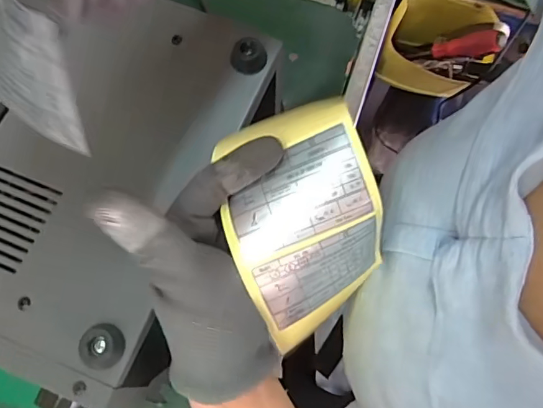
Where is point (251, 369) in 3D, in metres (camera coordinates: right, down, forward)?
(-0.010, 0.085, 0.244)

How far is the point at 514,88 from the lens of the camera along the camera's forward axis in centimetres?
26.4

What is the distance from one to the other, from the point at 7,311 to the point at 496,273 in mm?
273

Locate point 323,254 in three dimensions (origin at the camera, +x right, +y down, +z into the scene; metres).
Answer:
(0.028, 0.028, 0.259)

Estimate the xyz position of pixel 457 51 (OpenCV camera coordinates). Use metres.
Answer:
(0.240, -0.197, 0.621)

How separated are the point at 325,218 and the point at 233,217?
0.164 ft

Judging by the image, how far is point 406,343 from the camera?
0.276m

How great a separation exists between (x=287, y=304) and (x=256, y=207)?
0.060 metres

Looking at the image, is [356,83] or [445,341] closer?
[445,341]

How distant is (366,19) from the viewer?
63.8 cm

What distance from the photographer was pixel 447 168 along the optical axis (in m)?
0.299

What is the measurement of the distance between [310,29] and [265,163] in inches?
14.28

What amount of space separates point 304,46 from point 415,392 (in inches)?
16.29

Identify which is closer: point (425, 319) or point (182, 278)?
point (182, 278)

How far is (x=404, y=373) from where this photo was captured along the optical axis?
0.273m

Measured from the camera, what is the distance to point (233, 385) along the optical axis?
0.235 metres

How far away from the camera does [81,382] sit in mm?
271

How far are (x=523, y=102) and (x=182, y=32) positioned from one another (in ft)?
0.763

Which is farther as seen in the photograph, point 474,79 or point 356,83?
point 474,79

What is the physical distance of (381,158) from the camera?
1.070m

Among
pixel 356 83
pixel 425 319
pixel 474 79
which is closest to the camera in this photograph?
pixel 425 319

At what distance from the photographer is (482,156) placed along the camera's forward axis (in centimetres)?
27.3

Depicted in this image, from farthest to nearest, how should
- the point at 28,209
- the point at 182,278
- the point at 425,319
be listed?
1. the point at 28,209
2. the point at 425,319
3. the point at 182,278
